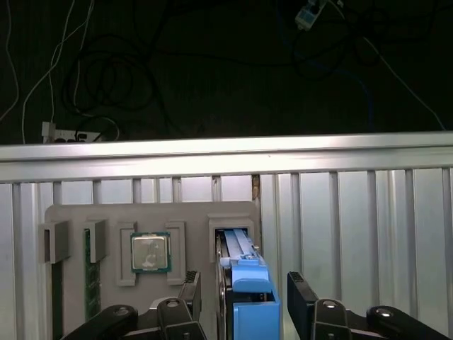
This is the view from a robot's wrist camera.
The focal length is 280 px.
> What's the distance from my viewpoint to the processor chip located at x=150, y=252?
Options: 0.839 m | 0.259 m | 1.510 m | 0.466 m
0.259 m
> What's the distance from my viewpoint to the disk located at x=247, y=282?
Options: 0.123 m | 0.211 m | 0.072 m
0.123 m
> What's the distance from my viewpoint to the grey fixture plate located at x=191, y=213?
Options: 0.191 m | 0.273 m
0.273 m
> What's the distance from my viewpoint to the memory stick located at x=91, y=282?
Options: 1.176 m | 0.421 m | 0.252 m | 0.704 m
0.252 m
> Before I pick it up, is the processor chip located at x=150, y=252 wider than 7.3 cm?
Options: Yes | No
No
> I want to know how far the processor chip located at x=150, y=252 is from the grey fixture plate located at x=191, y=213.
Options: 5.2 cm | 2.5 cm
5.2 cm
